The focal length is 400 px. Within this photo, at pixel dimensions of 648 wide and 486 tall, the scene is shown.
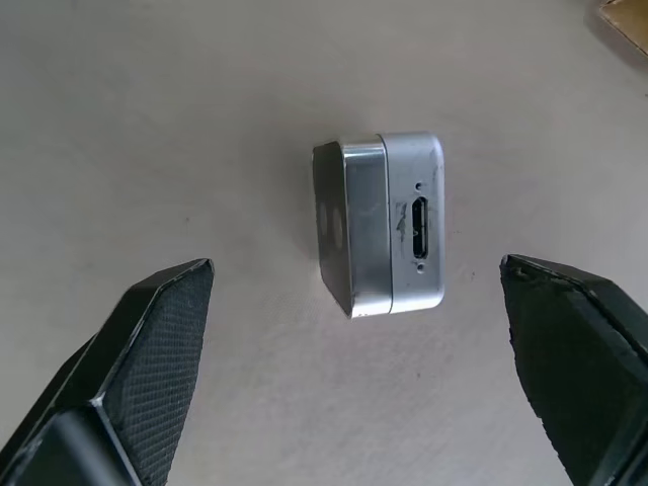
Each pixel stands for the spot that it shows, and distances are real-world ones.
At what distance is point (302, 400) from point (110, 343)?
0.088 m

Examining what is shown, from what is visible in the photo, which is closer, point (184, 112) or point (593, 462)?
point (593, 462)

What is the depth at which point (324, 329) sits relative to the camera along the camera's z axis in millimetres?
134

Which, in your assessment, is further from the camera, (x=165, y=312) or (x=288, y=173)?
(x=288, y=173)

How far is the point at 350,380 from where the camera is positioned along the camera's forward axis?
0.139m

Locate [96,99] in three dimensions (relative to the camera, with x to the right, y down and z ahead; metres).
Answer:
(-0.061, -0.039, 0.109)

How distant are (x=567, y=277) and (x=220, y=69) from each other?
4.03 inches

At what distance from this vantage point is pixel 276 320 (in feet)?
0.422

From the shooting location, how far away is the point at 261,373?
0.130 meters

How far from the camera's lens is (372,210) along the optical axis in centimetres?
9.5

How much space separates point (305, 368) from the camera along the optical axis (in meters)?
0.134

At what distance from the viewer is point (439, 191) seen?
97mm

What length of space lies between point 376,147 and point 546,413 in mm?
67

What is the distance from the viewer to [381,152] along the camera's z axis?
9.3 cm

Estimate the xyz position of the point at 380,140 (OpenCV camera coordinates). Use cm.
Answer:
(1.5, -2.4, 9.4)

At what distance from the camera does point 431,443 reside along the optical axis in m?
0.148

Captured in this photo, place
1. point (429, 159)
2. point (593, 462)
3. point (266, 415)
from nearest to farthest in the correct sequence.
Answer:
point (593, 462) → point (429, 159) → point (266, 415)

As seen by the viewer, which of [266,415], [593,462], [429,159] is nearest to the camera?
[593,462]

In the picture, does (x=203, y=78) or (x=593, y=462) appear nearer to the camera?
(x=593, y=462)

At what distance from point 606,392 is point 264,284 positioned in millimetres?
90

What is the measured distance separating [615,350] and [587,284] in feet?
0.041

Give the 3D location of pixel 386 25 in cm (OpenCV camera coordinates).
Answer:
(2.1, -6.7, 12.4)

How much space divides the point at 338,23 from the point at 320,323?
94 mm
